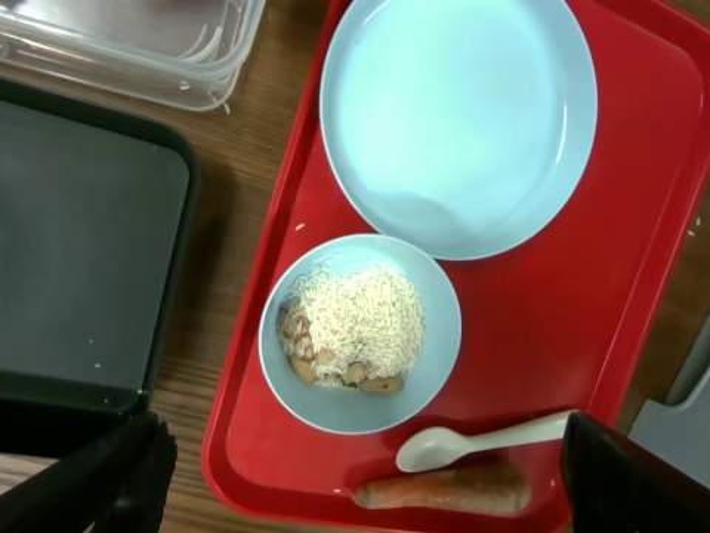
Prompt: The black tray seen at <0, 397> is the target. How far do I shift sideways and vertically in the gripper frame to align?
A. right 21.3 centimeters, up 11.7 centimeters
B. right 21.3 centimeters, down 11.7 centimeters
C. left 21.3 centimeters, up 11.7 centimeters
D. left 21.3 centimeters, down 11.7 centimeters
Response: D

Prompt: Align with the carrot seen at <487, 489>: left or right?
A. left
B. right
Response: B

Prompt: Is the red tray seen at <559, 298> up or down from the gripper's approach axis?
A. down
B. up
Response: A

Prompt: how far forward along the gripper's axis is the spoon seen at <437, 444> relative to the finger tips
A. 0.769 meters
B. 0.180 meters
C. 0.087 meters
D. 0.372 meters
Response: B

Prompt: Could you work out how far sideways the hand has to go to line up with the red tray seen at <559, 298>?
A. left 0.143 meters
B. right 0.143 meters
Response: B

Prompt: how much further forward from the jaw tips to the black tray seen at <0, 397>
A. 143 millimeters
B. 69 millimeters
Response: A

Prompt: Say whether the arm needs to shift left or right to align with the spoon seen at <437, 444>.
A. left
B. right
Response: B

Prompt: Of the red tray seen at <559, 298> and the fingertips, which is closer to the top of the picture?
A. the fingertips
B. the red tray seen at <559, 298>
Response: B

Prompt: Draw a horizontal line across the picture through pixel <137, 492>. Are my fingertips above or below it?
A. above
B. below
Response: A

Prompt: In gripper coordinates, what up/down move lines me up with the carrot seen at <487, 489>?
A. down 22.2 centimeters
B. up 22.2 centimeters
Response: A

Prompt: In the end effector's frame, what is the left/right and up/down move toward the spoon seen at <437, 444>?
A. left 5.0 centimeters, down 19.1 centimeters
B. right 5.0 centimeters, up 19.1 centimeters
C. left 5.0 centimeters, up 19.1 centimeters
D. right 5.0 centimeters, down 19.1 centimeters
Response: D

